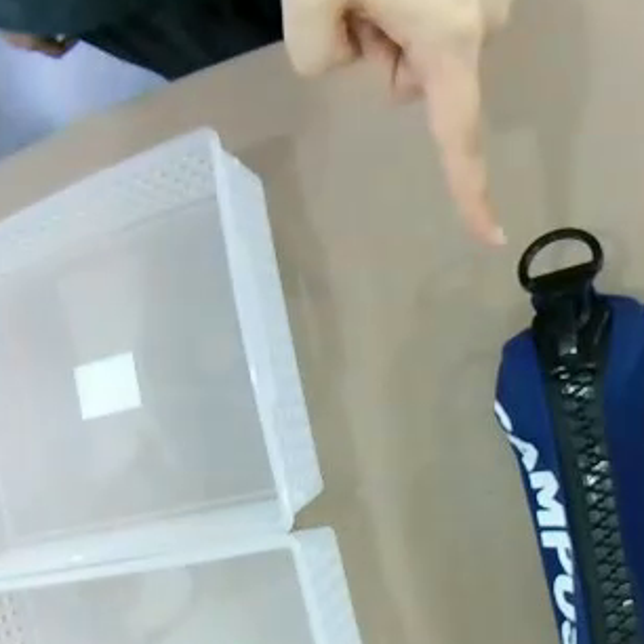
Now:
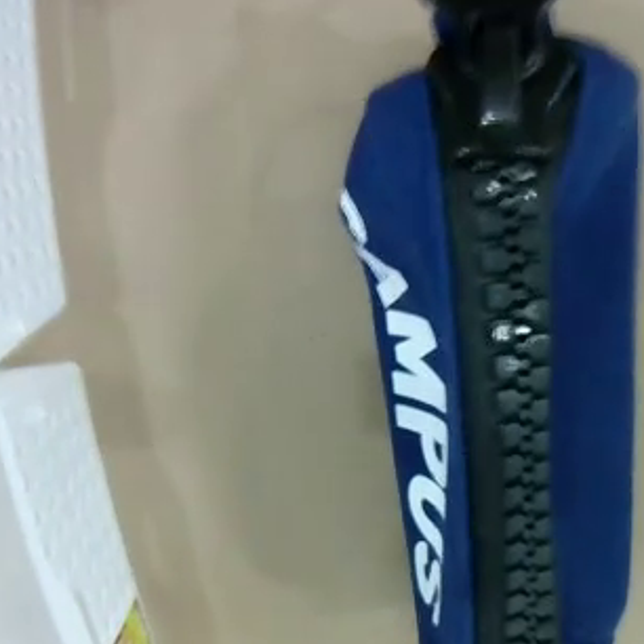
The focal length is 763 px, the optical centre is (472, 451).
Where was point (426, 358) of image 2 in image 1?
[554, 497]
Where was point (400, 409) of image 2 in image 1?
[544, 534]
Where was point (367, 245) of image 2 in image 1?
[512, 432]
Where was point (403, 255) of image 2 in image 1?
[532, 435]
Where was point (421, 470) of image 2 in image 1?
[560, 571]
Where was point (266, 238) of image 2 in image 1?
[452, 440]
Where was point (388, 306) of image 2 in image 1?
[530, 470]
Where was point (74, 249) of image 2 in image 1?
[326, 454]
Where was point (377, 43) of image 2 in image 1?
[505, 312]
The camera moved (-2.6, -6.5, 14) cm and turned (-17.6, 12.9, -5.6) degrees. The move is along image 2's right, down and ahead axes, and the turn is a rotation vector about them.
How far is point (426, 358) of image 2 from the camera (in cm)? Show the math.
Match in image 1: (554, 497)
Lens distortion: small
Corrected for the turn = (554, 497) rotated by (17.6, -12.9, 5.6) degrees = (387, 257)
Disparity in y = 257 − 358 = -101 px
Pixels from centre = 257 − 451 = -194 px
Depth = (focal length × move down − pixels from centre × move ahead) / disparity = (763 × (-6.5) − (-194) × 14) / (-101) = (-4959.5 − (-2716)) / (-101) = -2243.5 / (-101) = 22.2 cm
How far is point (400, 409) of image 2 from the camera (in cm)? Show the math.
Match in image 1: (544, 534)
Lens distortion: small
Corrected for the turn = (544, 534) rotated by (17.6, -12.9, 5.6) degrees = (373, 295)
Disparity in y = 295 − 409 = -114 px
Pixels from centre = 295 − 451 = -156 px
Depth = (focal length × move down − pixels from centre × move ahead) / disparity = (763 × (-6.5) − (-156) × 14) / (-114) = (-4959.5 − (-2184)) / (-114) = -2775.5 / (-114) = 24.3 cm
